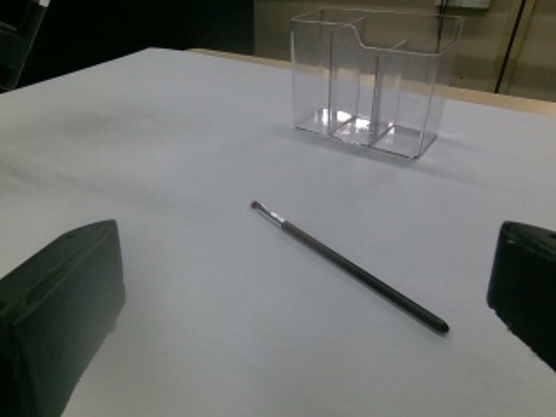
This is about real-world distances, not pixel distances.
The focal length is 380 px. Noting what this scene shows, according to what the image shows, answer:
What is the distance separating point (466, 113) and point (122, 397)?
15.10 inches

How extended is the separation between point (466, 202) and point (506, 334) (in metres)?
0.108

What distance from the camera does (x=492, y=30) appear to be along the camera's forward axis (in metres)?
1.259

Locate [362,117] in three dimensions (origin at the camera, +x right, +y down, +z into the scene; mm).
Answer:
(71, -78, 322)

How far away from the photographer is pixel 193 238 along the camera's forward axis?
9.86 inches

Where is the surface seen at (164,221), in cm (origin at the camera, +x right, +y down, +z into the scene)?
(-8.1, 0.9, 26.7)

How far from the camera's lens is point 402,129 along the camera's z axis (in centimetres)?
30.7

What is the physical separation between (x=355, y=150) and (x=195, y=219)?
15.6cm

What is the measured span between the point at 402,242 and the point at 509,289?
0.538 ft

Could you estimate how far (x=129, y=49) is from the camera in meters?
1.008

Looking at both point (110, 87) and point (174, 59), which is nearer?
point (110, 87)

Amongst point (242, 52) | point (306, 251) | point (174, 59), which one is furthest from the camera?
point (242, 52)

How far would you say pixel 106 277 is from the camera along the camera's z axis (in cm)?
8.0

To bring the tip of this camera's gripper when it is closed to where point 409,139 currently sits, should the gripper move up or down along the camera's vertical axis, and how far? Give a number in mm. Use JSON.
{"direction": "up", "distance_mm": 62}

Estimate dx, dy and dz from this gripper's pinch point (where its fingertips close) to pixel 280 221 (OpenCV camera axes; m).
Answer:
(-0.005, 0.003, 0.143)

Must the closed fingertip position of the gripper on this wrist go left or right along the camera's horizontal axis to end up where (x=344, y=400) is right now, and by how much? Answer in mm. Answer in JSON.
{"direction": "right", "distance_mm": 22}

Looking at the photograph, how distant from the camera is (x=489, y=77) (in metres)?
1.341

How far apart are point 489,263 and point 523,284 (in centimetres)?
16.6

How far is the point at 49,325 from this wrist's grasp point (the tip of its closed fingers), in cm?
6.9

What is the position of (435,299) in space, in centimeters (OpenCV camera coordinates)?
(8.3, 4.8, 20.1)

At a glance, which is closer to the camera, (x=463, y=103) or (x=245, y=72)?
(x=463, y=103)

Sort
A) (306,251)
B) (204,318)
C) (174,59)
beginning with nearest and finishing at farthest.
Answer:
1. (204,318)
2. (306,251)
3. (174,59)

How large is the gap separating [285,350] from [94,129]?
1.101 ft

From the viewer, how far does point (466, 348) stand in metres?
0.177

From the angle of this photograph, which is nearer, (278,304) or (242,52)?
(278,304)

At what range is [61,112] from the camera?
44.7cm

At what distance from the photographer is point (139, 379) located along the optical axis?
0.173m
